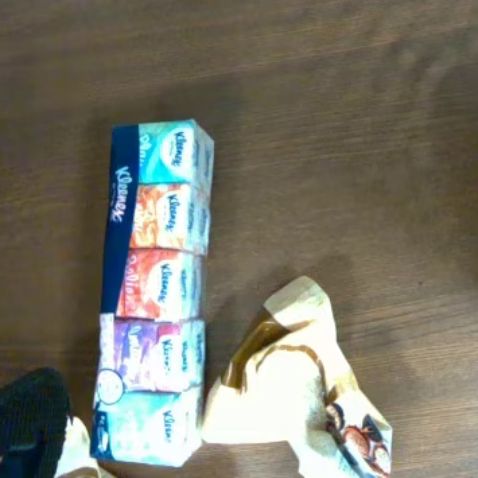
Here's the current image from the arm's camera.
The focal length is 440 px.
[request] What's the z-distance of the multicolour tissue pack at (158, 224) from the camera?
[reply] 13.4 in
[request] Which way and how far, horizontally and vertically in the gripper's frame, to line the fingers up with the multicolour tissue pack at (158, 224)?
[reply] Left 4.4 in, then down 2.7 in
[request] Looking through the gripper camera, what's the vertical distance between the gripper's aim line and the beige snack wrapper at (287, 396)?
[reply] Down 7.4 in
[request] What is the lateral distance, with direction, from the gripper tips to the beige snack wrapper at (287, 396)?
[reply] Left 0.4 in
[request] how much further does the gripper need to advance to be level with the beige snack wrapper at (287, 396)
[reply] 7.0 in
